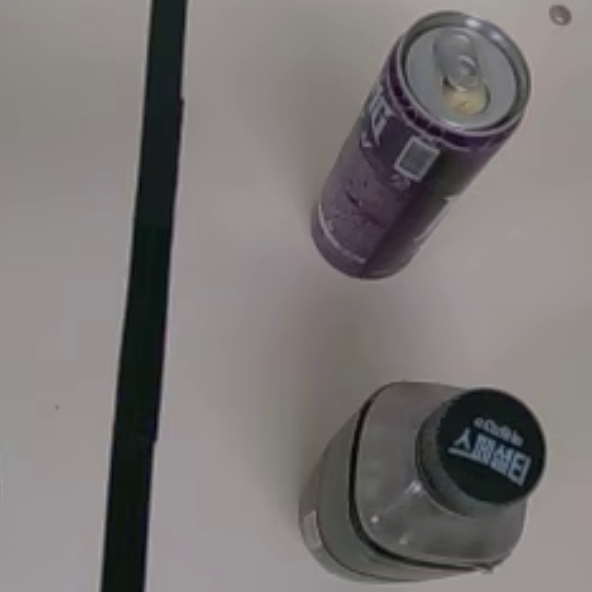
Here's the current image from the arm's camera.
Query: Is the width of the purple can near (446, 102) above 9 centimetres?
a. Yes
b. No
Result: b
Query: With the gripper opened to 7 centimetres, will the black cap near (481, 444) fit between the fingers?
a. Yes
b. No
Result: a
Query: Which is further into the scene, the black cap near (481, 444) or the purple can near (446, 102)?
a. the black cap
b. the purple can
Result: b
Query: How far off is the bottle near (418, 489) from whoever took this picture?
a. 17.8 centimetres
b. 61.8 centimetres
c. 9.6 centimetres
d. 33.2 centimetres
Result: d
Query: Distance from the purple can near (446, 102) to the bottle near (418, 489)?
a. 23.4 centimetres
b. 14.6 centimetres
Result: b
